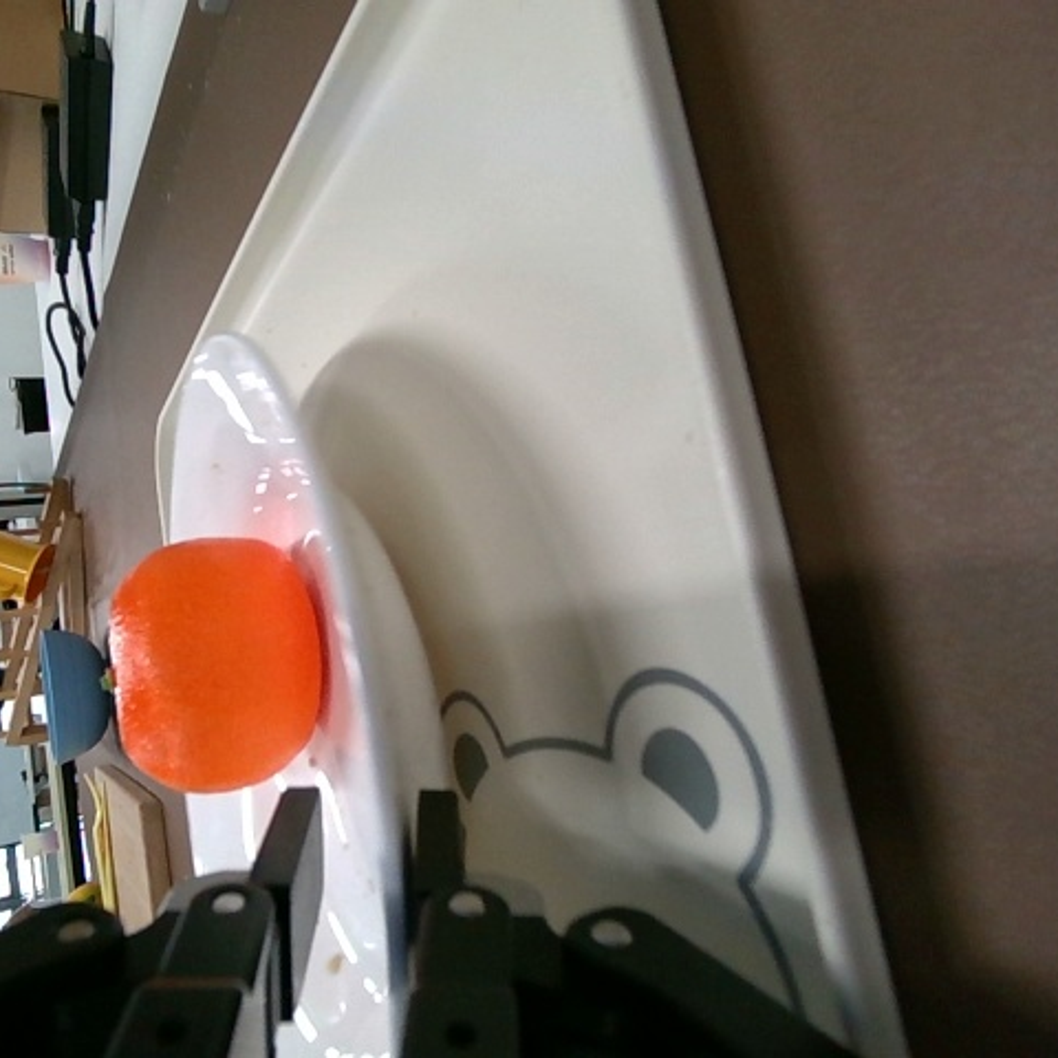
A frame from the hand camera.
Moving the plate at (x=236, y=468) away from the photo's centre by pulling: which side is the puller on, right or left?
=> left
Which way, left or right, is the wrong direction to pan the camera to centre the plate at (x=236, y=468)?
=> right
